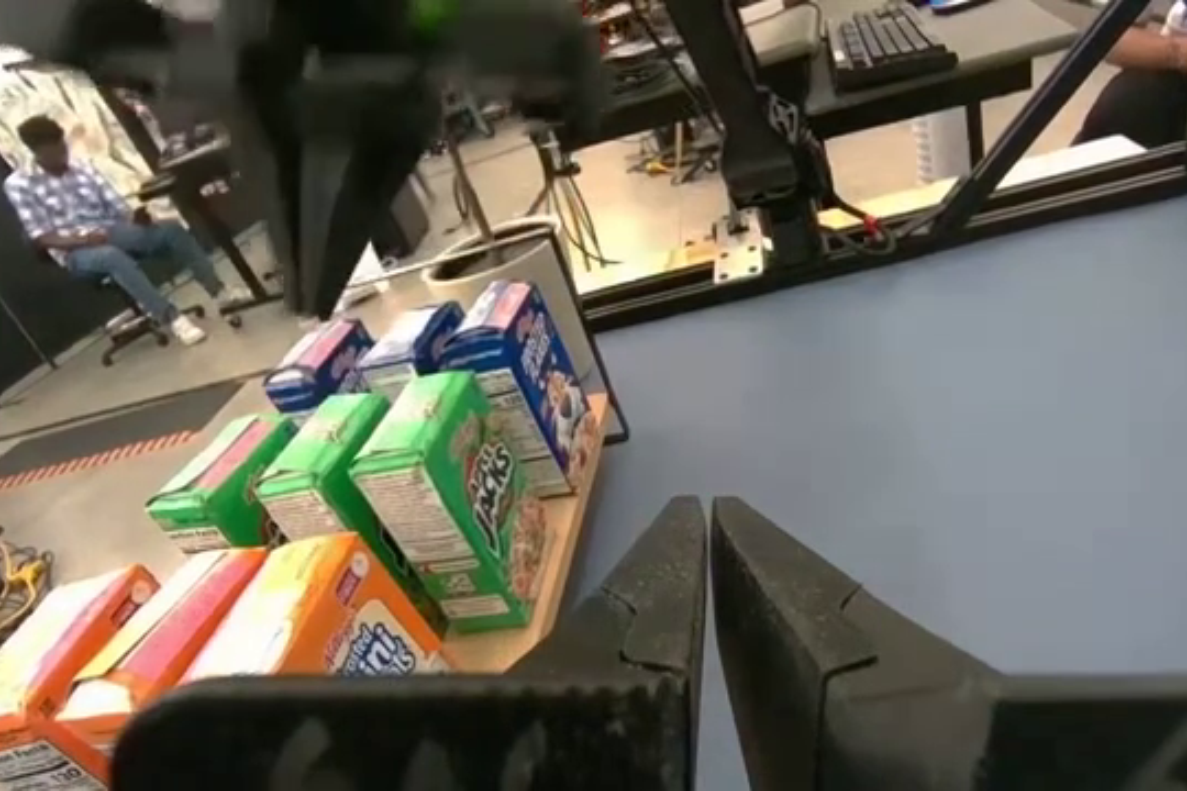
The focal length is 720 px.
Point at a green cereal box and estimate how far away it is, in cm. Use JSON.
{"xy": [438, 471], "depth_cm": 32.2}
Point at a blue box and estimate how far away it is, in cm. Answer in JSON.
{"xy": [506, 348], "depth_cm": 40.1}
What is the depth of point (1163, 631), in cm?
31.5
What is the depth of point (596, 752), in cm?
3.6
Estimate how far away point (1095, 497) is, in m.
0.384
